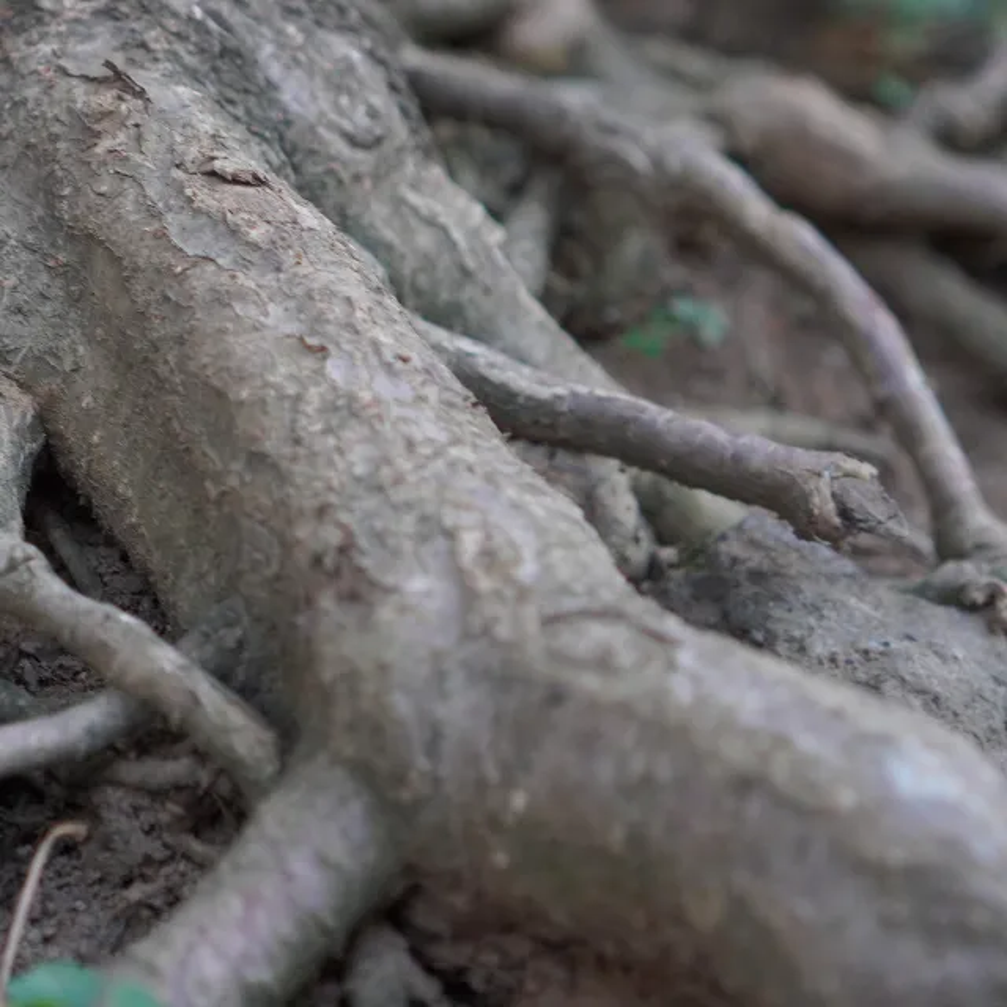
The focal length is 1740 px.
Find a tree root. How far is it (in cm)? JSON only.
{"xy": [677, 444], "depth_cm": 54.3}
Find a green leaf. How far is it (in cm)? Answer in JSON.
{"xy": [678, 324], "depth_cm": 79.1}
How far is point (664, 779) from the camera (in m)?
0.419
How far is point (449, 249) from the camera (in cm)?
59.3
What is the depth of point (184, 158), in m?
0.515
